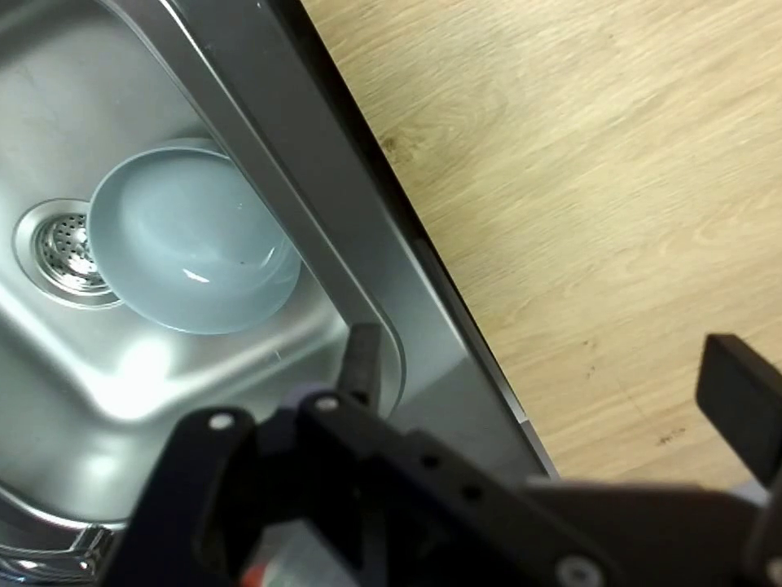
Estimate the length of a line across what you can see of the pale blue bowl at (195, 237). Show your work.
True size ≈ 19.5 cm
Edge pixels: (124, 161), (249, 328)
Apparent size = √((249 - 124)² + (328 - 161)²) = 209 px
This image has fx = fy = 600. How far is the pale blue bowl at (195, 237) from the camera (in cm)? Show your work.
Distance from the camera = focal length × true size / apparent size = 600 × 19.5 / 209 = 56.0 cm
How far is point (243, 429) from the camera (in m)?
0.107
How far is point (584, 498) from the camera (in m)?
0.095
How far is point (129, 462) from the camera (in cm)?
68.4
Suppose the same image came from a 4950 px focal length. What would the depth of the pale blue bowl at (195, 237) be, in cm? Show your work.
Distance from the camera = focal length × true size / apparent size = 4950 × 19.5 / 209 = 461.8 cm
